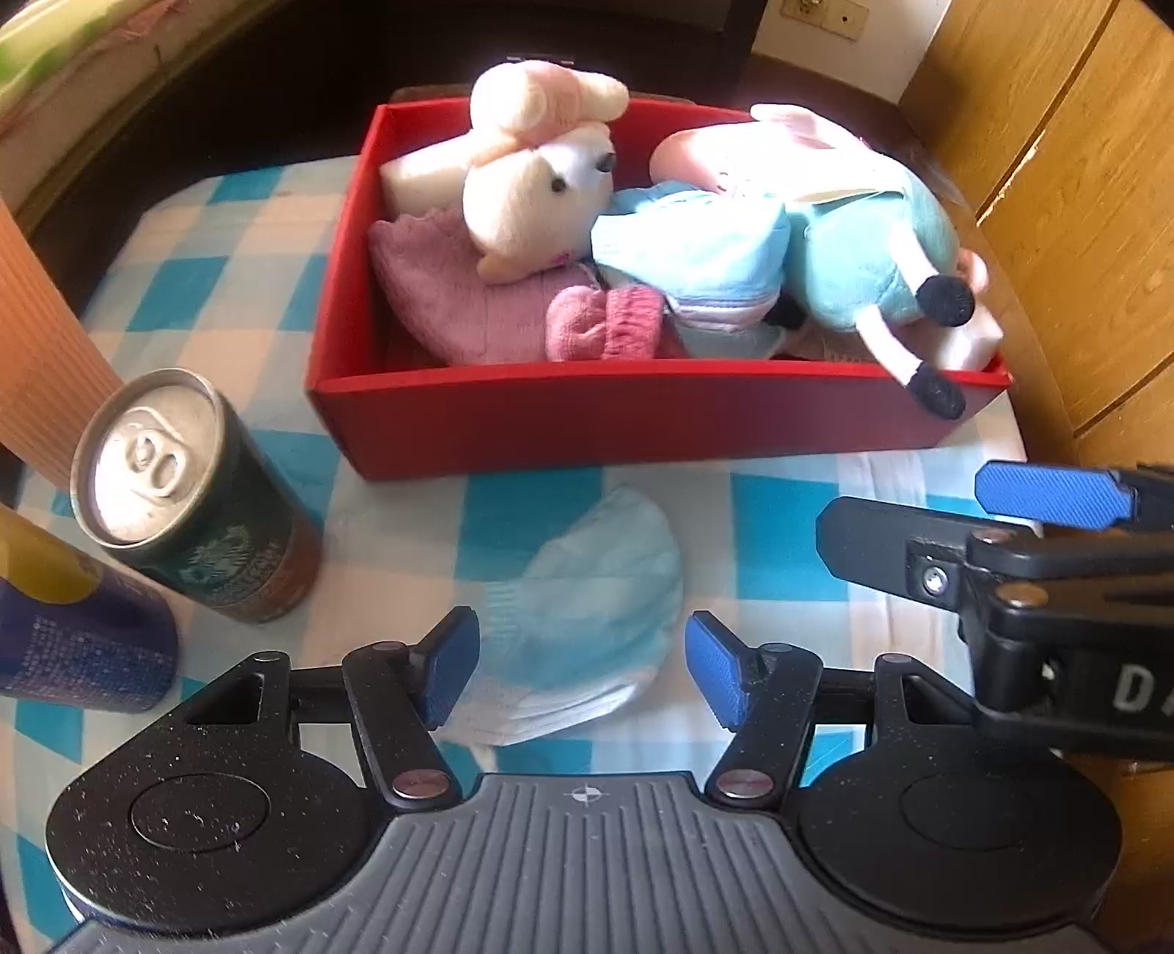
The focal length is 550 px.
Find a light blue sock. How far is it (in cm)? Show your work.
Position in the image: (587, 623)
Edge pixels: (514, 576), (618, 708)
Span in pixels = sqrt((618 - 514)^2 + (708 - 576)^2) = 168 px
Real span ≈ 5.8 cm
Depth = focal length * real span / span in pixels = 550 * 5.8 / 168 = 19.0 cm
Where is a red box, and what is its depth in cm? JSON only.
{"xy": [623, 427], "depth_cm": 19.6}
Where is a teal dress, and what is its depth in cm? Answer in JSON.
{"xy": [843, 241], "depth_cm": 16.1}
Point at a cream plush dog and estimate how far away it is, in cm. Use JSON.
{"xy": [527, 184], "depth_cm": 19.8}
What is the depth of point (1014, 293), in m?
0.588
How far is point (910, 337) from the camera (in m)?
0.199
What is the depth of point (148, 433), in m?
0.112
